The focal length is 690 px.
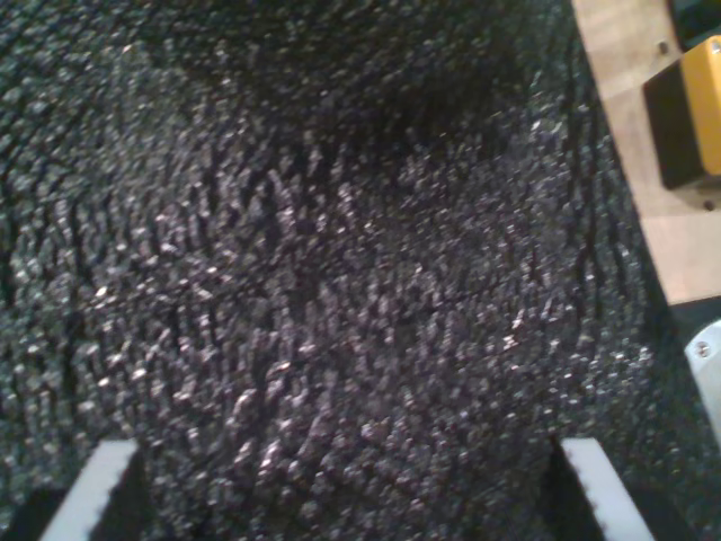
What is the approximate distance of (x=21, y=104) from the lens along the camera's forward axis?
0.824 feet

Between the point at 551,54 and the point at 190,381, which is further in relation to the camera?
the point at 551,54

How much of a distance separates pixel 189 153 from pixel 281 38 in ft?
0.203

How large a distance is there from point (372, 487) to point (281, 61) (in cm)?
16.9

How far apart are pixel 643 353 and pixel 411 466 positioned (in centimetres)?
11.0

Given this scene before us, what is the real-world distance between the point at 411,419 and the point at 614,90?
25.8 cm

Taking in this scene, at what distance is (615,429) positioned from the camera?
0.917ft

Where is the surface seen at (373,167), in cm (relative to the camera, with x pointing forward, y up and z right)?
(27.4, 4.3, 0.5)

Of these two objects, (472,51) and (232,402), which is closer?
(232,402)

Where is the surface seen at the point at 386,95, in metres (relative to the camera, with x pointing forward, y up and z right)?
(0.282, 0.074, 0.010)

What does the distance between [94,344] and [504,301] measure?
0.156 meters

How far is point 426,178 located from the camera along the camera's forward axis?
0.917 ft

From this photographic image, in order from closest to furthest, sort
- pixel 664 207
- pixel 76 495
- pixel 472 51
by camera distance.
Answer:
pixel 76 495 → pixel 472 51 → pixel 664 207

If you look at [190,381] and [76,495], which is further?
[190,381]

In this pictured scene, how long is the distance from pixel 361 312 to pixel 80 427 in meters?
0.106

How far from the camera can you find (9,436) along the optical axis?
0.232 metres

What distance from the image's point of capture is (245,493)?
0.246 metres

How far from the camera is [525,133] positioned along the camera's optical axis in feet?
0.973

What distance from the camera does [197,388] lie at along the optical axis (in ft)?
0.805

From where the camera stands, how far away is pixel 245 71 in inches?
10.78

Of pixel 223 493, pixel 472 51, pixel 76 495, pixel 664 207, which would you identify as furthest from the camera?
pixel 664 207

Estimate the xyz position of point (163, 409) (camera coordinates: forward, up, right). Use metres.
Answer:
(0.242, -0.047, -0.069)

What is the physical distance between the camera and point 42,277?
9.48 inches
